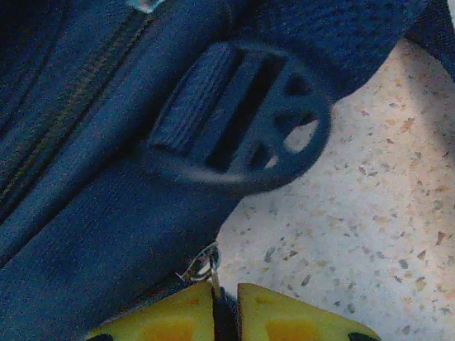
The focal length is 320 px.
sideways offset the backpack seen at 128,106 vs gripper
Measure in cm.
left by 2.0 centimeters
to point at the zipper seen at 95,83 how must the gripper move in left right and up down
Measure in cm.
left by 2.8 centimeters; up by 6.1 centimeters
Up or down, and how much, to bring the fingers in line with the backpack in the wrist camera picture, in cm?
up by 5.7 centimeters
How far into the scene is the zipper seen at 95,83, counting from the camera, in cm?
around 6.5 centimeters
